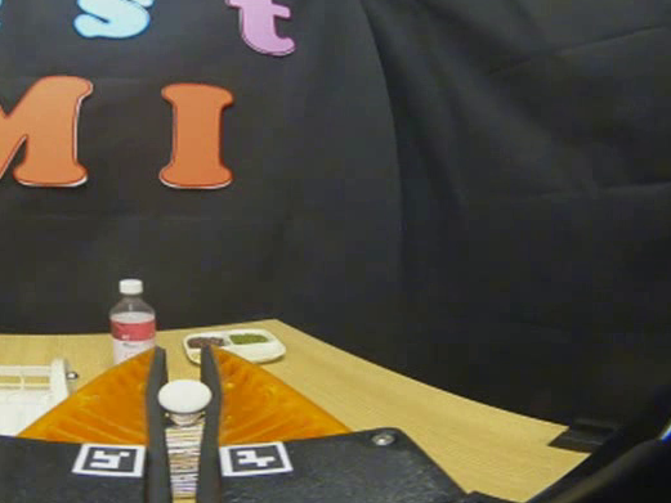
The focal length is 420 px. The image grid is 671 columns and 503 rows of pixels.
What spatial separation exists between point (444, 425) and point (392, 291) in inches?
25.62

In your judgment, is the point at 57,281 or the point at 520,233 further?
the point at 520,233

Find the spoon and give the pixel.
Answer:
[186,396]

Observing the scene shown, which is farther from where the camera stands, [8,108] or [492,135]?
[492,135]

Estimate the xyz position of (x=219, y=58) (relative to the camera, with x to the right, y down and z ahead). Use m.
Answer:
(-0.226, -0.486, 0.811)

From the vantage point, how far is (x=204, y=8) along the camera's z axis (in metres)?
0.785

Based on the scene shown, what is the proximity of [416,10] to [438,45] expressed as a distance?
14.2cm

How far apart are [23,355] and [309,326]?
0.618m

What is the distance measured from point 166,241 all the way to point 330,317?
44.5 centimetres

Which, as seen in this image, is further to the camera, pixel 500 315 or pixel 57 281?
pixel 500 315

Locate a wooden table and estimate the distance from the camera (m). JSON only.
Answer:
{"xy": [367, 394], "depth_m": 0.577}

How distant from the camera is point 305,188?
0.946 metres

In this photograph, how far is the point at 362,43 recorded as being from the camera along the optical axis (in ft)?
3.434

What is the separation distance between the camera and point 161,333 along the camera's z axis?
74.8 cm

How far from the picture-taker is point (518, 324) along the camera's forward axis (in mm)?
919

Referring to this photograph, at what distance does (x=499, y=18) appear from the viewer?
0.833 meters

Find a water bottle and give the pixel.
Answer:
(132, 322)

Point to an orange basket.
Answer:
[95,413]

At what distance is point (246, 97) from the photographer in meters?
0.853

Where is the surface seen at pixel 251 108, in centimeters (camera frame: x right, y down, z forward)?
(-16.8, -35.7, 86.1)

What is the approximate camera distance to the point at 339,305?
3.342 feet
